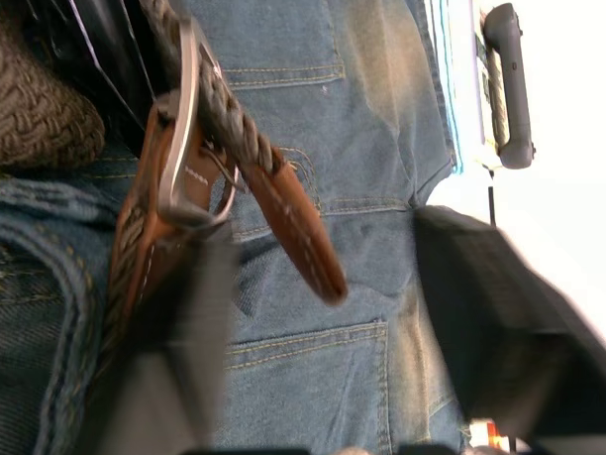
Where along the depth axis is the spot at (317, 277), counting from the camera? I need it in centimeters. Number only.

9.6

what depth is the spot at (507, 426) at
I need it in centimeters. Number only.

7.0

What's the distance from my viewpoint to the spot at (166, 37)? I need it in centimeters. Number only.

8.4

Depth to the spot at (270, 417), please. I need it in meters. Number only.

0.181

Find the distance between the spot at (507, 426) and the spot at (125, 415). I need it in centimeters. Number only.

6.6

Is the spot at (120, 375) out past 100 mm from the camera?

No

